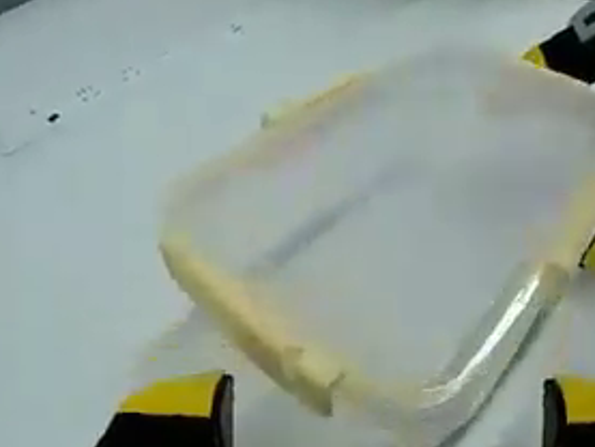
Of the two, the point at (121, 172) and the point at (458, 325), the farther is the point at (121, 172).
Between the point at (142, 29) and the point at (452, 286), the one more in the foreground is the point at (452, 286).
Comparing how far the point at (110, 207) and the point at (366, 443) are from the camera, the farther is the point at (110, 207).
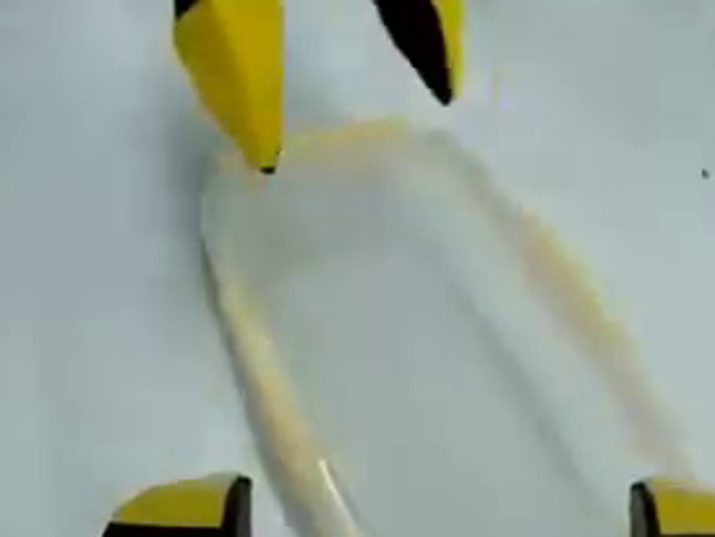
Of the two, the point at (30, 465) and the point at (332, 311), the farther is the point at (332, 311).
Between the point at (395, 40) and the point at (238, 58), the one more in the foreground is the point at (238, 58).
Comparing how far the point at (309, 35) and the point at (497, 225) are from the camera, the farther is the point at (309, 35).
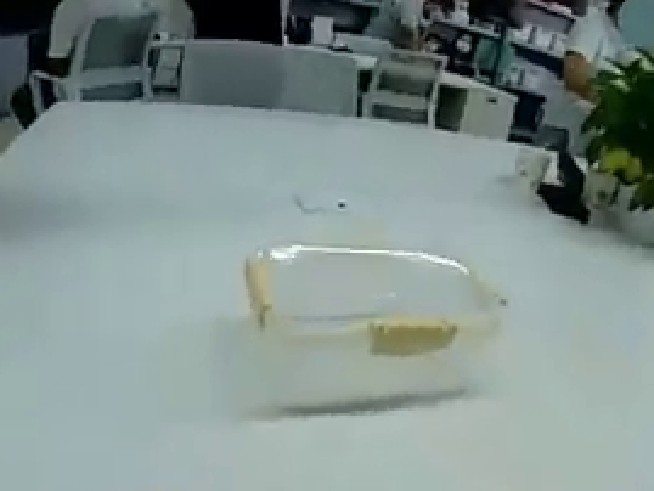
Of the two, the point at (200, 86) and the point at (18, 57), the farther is the point at (18, 57).
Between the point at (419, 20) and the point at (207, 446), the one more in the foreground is the point at (207, 446).
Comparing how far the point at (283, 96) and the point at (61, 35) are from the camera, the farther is the point at (61, 35).
